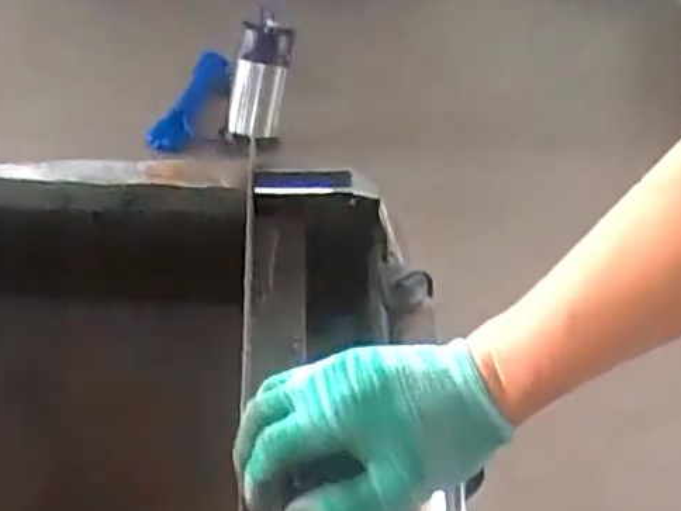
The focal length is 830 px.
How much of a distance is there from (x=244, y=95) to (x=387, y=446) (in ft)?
4.955

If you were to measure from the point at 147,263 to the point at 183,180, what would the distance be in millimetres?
170

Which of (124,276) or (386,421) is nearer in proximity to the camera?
(386,421)

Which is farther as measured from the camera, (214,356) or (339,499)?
(214,356)

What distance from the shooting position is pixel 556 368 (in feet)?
1.464

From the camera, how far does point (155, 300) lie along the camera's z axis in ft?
3.093

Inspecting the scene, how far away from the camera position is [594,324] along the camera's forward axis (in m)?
0.445

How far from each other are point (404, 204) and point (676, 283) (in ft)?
4.906

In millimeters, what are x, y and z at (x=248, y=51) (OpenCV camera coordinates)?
(-200, -428, 1811)

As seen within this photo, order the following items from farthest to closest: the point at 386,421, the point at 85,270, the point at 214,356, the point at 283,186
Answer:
1. the point at 214,356
2. the point at 85,270
3. the point at 283,186
4. the point at 386,421

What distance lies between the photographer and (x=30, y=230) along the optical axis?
83.8cm

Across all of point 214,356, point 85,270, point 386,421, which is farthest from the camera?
point 214,356

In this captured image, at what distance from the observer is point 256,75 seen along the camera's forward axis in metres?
1.819

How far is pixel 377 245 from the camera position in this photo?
821 mm

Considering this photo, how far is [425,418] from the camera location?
430mm

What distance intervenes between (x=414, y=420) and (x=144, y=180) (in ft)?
1.414

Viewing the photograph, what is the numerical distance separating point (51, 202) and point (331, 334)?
1.002 ft

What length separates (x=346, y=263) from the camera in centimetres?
82.5

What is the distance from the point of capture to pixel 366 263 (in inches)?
32.69

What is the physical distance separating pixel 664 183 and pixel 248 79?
1477 mm

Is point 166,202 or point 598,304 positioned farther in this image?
point 166,202

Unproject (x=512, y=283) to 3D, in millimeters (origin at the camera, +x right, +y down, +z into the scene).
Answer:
(434, 77, 2171)

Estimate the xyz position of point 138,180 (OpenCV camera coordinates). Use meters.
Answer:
(-0.187, -0.067, 0.764)
